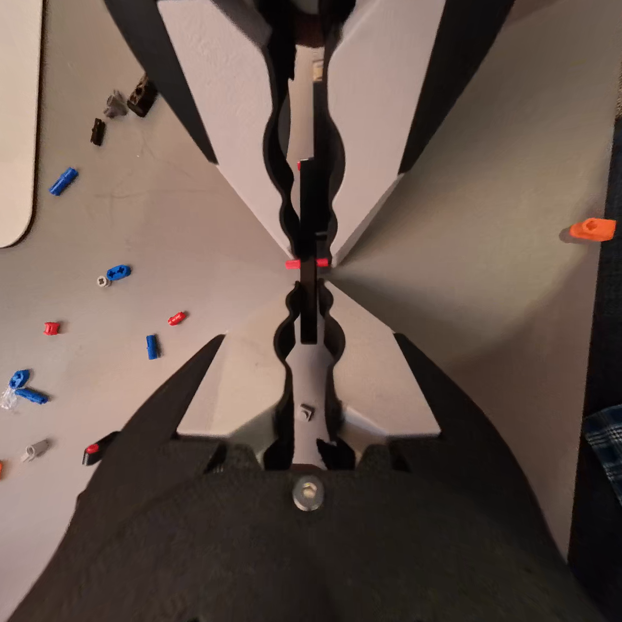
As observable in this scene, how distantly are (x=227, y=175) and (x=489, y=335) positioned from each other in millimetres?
146

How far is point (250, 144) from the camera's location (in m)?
0.086

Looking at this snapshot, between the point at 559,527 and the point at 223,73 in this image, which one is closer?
the point at 223,73

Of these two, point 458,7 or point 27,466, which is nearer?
point 458,7

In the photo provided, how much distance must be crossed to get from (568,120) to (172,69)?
0.179 m

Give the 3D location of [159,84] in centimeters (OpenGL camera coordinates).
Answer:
(-4.3, 6.5, -7.5)

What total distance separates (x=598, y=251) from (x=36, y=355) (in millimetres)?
354

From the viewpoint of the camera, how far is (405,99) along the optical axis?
0.230ft

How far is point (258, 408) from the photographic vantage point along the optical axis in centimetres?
6.9

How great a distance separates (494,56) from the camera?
0.136 m

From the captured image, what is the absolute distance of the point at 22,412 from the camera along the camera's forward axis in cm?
19.3

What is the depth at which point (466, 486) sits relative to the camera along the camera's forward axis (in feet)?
0.176

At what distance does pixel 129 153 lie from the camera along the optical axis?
0.176 metres

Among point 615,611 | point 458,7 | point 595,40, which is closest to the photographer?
point 458,7

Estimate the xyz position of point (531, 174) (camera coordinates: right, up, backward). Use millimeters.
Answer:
(113, 70, -134)

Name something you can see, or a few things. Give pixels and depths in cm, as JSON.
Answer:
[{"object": "black beam", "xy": [309, 303], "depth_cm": 14.0}, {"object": "red pin", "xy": [292, 264], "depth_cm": 14.3}]

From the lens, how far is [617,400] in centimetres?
17.5

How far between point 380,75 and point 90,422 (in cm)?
25.0
